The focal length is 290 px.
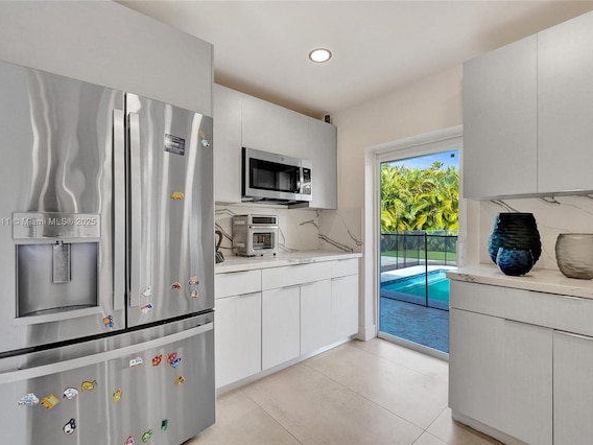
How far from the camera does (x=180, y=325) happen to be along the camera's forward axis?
1.53 m

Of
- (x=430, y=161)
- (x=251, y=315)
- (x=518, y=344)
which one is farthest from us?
(x=430, y=161)

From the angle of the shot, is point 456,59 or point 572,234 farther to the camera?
point 456,59

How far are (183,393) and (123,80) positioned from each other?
1606 mm

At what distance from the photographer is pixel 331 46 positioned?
6.63 feet

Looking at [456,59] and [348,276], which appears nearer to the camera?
[456,59]

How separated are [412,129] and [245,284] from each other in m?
1.91

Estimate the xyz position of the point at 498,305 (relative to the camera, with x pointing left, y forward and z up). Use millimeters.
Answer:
(-1091, 1587, -448)

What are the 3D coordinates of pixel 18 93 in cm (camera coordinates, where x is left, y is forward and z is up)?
(105, 112, 49)

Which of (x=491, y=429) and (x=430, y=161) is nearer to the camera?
(x=491, y=429)

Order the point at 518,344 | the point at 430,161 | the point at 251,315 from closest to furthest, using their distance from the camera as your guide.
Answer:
the point at 518,344, the point at 251,315, the point at 430,161

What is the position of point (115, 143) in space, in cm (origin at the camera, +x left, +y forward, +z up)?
(81, 132, 35)

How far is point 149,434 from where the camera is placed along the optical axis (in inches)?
55.8

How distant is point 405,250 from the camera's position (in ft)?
9.66

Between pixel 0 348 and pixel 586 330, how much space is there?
242cm

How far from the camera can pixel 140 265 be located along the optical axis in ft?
4.52

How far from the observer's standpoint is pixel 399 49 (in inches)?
80.9

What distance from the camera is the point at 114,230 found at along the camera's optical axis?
4.29ft

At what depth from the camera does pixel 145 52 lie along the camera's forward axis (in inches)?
59.1

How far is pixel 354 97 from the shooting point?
9.27ft

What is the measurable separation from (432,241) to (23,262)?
110 inches

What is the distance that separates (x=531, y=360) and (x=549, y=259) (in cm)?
77

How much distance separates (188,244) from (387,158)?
2186 mm
